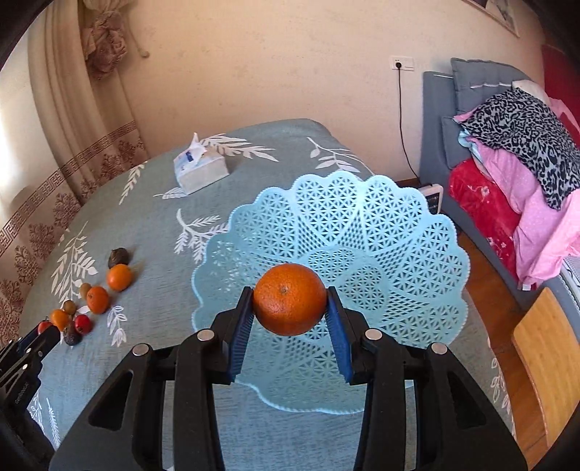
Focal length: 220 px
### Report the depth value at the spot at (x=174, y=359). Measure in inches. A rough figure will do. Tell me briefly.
Measured from the camera, the spot at (x=174, y=359) is 3 in away.

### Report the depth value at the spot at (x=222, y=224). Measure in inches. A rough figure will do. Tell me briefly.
Measured from the camera, the spot at (x=222, y=224) is 12 in away.

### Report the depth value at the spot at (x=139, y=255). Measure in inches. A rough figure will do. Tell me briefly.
Measured from the camera, the spot at (x=139, y=255) is 11 in away.

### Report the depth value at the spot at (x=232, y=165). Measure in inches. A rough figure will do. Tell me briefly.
Measured from the camera, the spot at (x=232, y=165) is 17 in away.

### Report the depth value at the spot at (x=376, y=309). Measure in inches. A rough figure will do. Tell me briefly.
Measured from the camera, the spot at (x=376, y=309) is 7 in away.

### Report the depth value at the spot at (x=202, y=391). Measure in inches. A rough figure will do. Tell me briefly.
Measured from the camera, the spot at (x=202, y=391) is 2 in away.

